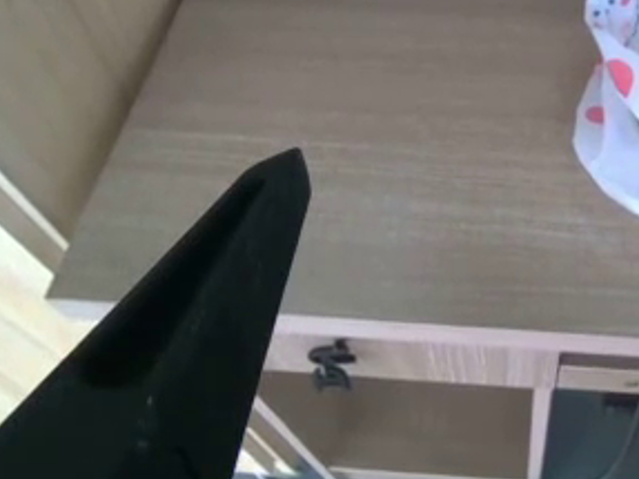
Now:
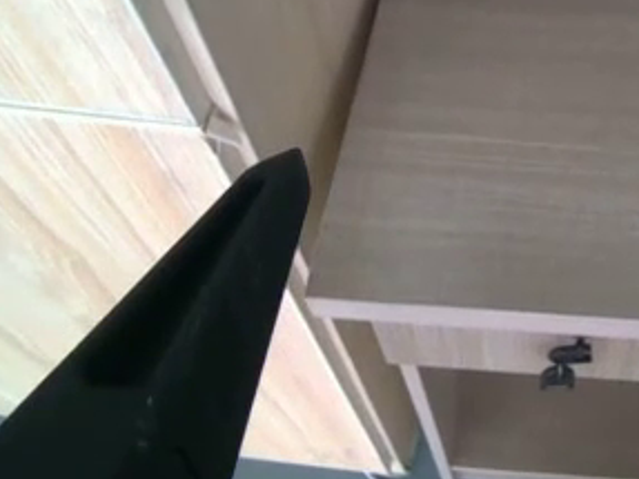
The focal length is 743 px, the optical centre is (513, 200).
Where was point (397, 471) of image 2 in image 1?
[286, 472]
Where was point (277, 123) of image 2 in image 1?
[25, 124]
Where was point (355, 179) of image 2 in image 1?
[120, 179]
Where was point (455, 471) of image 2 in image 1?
[337, 472]
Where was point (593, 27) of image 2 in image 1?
[393, 25]
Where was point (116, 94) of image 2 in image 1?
out of view
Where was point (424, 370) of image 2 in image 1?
hidden
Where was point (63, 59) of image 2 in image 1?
out of view
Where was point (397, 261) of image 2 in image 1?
[145, 262]
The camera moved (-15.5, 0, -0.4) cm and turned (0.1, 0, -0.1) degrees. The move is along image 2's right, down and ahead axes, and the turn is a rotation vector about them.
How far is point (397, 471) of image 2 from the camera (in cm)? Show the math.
Same point in image 1: (286, 472)
Lens distortion: small
Corrected for the turn = (286, 472) rotated by (-0.1, 0, 0.1) degrees = (285, 473)
Disparity in x = 285 - 397 = -112 px
Pixels from centre = 285 - 513 = -228 px
Depth = (focal length · move right - pixels from centre · move ahead) / disparity = (743 · (-15.5) - (-228) · (-0.4)) / (-112) = (-11516.5 - 91.2) / (-112) = -11607.7 / (-112) = 103.6 cm
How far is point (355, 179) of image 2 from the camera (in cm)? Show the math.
Same point in image 1: (120, 179)
Lens distortion: small
Corrected for the turn = (120, 179) rotated by (-0.1, 0, 0.1) degrees = (120, 180)
Disparity in x = 120 - 355 = -235 px
Pixels from centre = 120 - 513 = -393 px
Depth = (focal length · move right - pixels from centre · move ahead) / disparity = (743 · (-15.5) - (-393) · (-0.4)) / (-235) = (-11516.5 - 157.2) / (-235) = -11673.7 / (-235) = 49.7 cm
